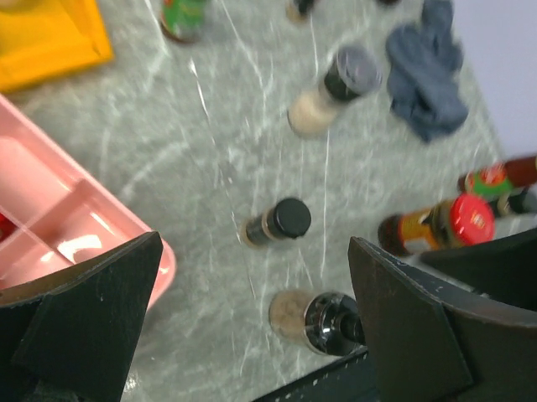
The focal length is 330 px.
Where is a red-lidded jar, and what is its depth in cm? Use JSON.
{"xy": [459, 222], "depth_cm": 36.5}
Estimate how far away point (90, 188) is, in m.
0.29
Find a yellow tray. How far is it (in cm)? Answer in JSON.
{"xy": [56, 48], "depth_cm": 32.8}
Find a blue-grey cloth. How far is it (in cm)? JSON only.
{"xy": [425, 58], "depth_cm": 58.0}
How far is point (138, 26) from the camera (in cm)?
41.7
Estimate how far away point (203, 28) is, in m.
0.46
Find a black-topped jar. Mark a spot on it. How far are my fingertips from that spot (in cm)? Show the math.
Where the fingertips would meet: pixel (254, 242), depth: about 14.9 cm
Black-topped jar: pixel (286, 221), depth: about 31.4 cm
Ahead = object depth - fingertip depth = 31.4 - 14.9 = 16.5 cm
Right of the fingertips: about 2.4 cm
Down from the fingertips: about 0.0 cm
Total distance = sqrt(ahead^2 + right^2 + down^2) = sqrt(16.5^2 + 2.4^2 + 0.0^2) = 16.7 cm
